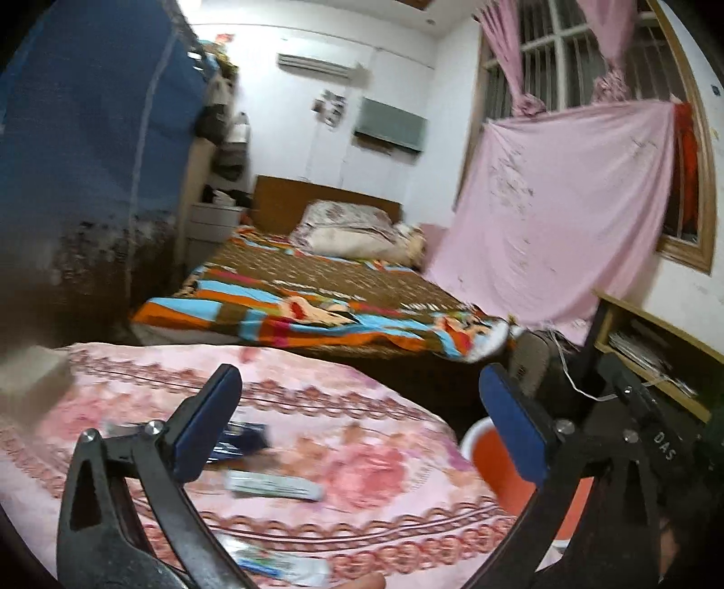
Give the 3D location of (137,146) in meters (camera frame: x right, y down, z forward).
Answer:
(-0.923, -0.597, 0.776)

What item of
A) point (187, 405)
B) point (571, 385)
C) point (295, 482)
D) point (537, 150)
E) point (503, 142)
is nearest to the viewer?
point (187, 405)

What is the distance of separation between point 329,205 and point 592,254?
1.92 m

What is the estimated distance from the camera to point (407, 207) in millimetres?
2688

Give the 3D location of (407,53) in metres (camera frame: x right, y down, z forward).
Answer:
(0.554, -2.596, 2.221)

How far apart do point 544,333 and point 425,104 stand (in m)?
2.72

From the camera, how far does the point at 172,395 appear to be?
222 millimetres

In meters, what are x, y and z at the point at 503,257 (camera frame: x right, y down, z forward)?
(0.807, -0.176, 1.384)

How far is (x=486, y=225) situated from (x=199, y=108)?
6.546 feet

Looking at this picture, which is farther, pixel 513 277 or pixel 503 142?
pixel 503 142

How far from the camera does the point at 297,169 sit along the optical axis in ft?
7.86

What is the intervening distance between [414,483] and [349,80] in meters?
3.02

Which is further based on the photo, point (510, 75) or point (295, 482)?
point (510, 75)

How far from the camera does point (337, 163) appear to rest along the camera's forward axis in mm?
2469

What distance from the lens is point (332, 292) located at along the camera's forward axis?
118.1 cm

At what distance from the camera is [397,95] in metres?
2.37

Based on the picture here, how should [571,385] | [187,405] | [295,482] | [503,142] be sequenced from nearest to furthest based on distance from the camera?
[187,405] < [295,482] < [571,385] < [503,142]

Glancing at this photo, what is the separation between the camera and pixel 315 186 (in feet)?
7.91

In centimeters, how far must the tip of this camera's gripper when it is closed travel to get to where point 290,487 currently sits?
13.7

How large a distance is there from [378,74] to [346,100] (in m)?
0.49

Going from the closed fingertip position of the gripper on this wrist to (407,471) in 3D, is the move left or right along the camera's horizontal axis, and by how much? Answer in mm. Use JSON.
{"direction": "right", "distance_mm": 45}

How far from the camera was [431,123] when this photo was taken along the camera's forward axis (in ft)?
7.76

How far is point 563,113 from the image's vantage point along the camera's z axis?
0.93 metres

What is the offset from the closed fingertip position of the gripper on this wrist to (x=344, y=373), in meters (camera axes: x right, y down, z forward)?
(-0.016, 0.072, 0.213)

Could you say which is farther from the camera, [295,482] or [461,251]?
[461,251]

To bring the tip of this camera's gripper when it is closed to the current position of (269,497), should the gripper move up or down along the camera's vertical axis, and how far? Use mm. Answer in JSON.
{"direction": "down", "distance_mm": 123}

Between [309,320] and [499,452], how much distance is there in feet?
1.94
